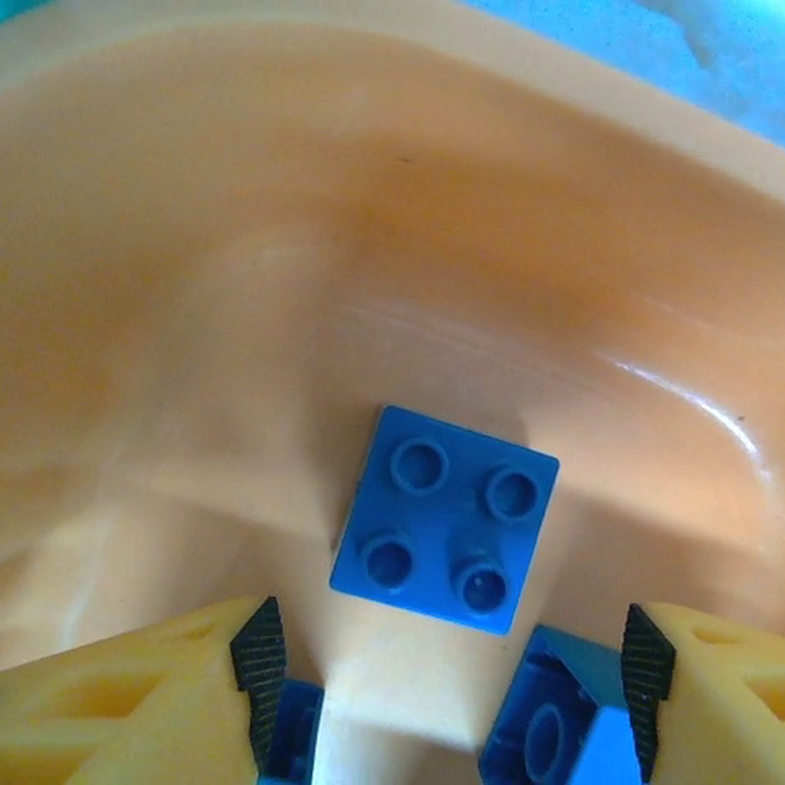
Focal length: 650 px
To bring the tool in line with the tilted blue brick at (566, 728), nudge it right.
